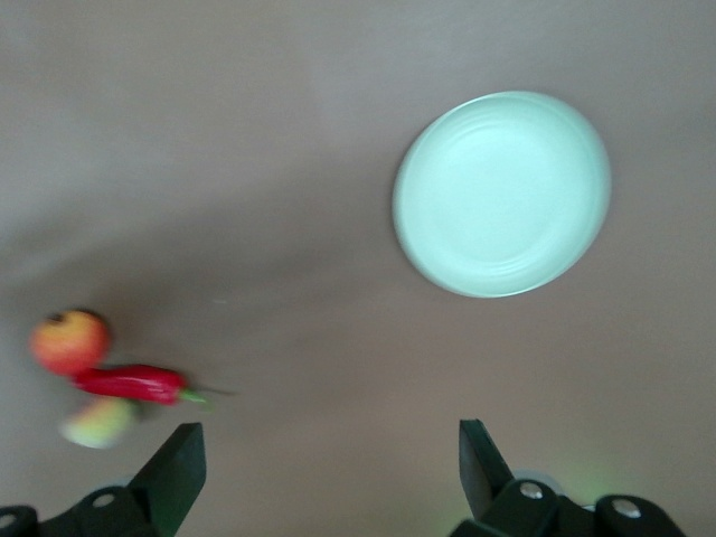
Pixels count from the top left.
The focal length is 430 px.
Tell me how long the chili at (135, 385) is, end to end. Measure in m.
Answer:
0.145 meters
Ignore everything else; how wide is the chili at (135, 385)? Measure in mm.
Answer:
44 millimeters
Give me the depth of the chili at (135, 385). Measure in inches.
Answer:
22.0 inches
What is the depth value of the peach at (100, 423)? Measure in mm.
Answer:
552 millimeters
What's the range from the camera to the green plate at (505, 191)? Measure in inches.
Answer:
19.2 inches
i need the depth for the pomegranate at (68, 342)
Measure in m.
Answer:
0.523 meters
